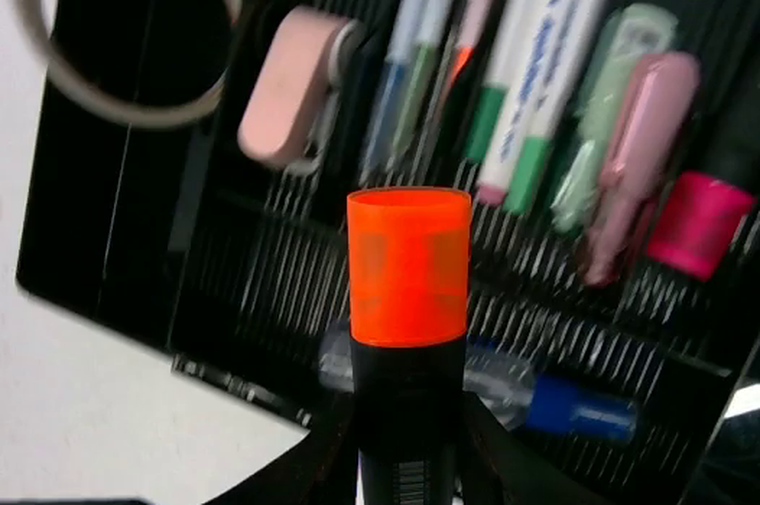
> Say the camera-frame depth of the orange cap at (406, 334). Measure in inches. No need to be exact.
5 inches, roughly.
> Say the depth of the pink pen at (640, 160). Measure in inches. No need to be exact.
8 inches, roughly.
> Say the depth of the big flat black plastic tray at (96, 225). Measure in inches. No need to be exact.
11 inches, roughly.
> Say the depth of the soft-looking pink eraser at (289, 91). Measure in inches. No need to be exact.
9 inches, roughly.
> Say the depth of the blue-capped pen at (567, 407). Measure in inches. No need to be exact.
9 inches, roughly.
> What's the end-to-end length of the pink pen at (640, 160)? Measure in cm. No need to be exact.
It's about 9 centimetres long.
